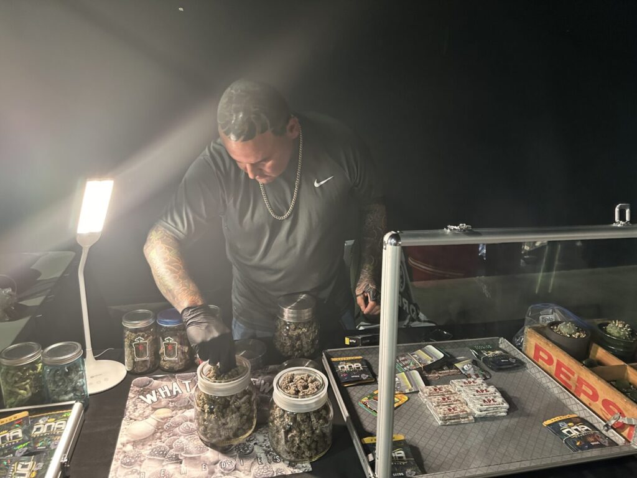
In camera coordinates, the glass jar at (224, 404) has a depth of 3ft.
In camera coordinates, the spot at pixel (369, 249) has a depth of 4ft.
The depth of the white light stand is 4ft.
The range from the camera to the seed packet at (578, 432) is 3ft.
